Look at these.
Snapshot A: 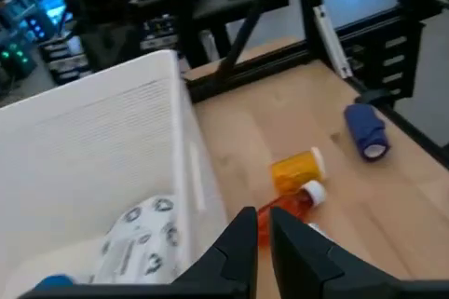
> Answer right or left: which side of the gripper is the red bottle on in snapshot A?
Right.
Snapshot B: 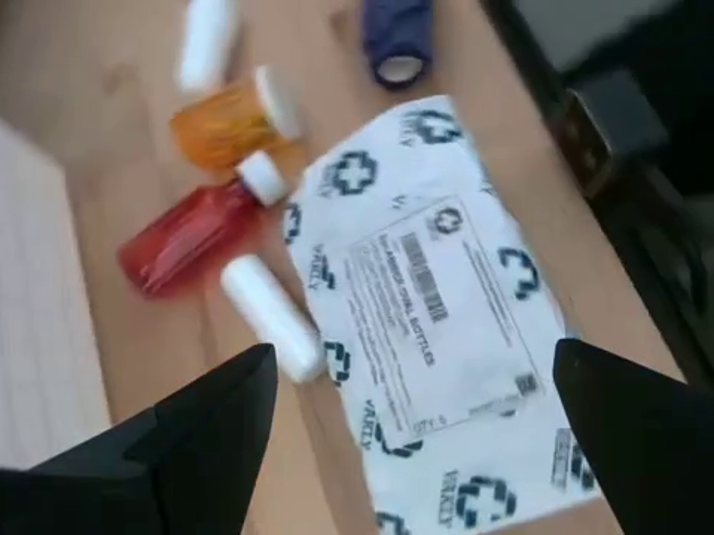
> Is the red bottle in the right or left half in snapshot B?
Left.
